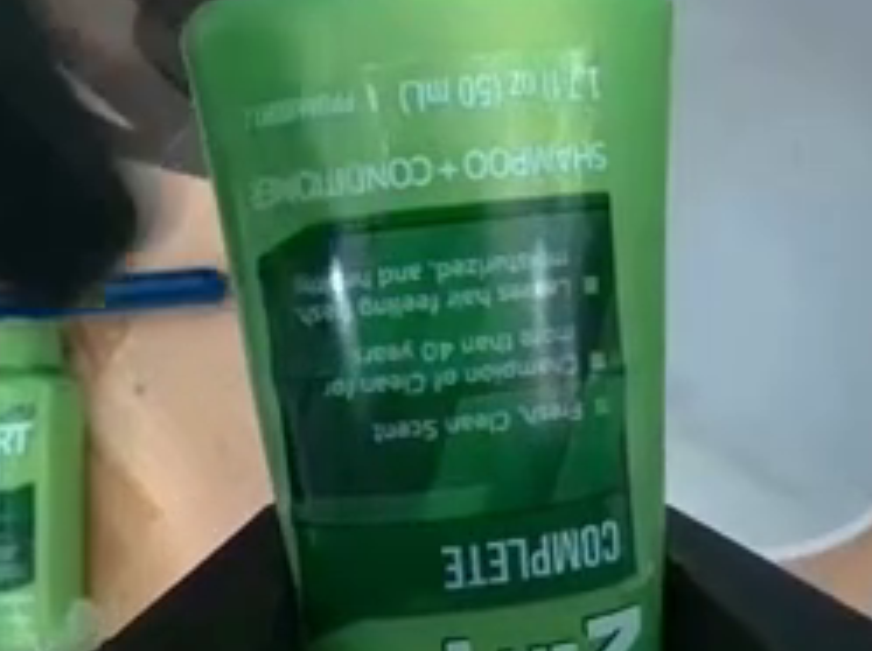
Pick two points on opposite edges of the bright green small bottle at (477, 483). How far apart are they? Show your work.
Actual size ≈ 3.0 cm
Opposite edges: (276, 488), (665, 480)
Size in pixels = √((665 − 276)² + (488 − 480)²) = 389 px
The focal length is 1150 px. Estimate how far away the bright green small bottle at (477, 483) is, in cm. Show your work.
Depth = focal length × actual size / size in pixels = 1150 × 3.0 / 389 = 8.9 cm
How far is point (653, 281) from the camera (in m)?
0.086
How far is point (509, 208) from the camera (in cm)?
7.9
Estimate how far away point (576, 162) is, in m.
0.080
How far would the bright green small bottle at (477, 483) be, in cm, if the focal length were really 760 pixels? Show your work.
Depth = focal length × actual size / size in pixels = 760 × 3.0 / 389 = 5.9 cm
